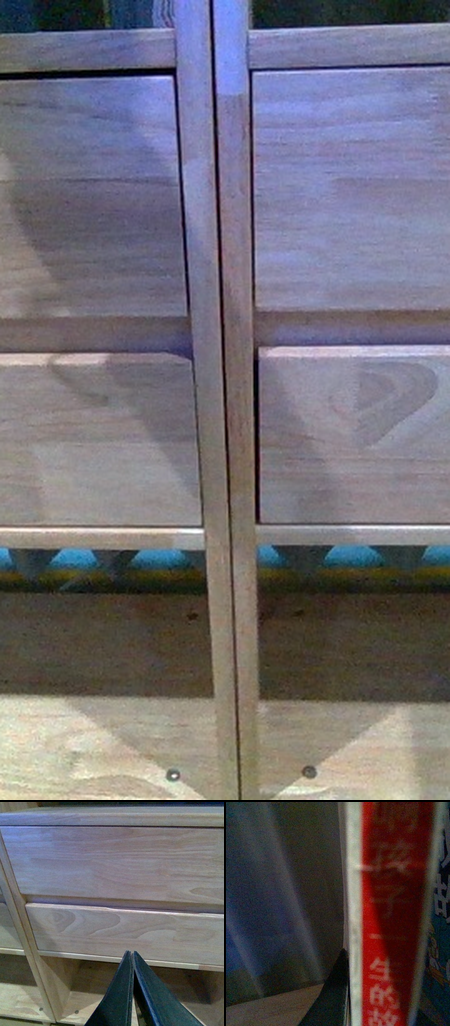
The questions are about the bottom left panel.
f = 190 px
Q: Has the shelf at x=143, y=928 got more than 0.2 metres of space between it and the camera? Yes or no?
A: Yes.
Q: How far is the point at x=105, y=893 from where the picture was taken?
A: The depth of the point at x=105, y=893 is 0.359 metres.
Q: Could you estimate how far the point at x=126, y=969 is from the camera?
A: Judging by eye, the point at x=126, y=969 is 0.081 metres from the camera.
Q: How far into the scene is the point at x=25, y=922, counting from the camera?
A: The point at x=25, y=922 sits 0.429 metres from the camera.
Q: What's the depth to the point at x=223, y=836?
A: In camera coordinates, the point at x=223, y=836 has a depth of 0.274 metres.
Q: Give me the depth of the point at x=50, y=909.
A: Measured from the camera, the point at x=50, y=909 is 0.400 metres away.
